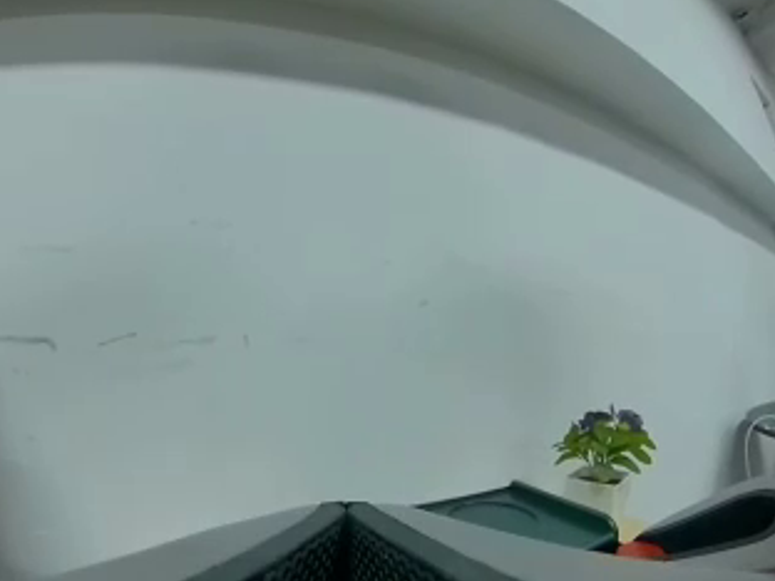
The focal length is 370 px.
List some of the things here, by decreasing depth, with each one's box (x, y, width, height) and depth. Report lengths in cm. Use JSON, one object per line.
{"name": "small green potted plant", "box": [554, 407, 104, 107], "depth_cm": 37.7}
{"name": "dark green tray", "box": [420, 482, 199, 72], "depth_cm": 32.5}

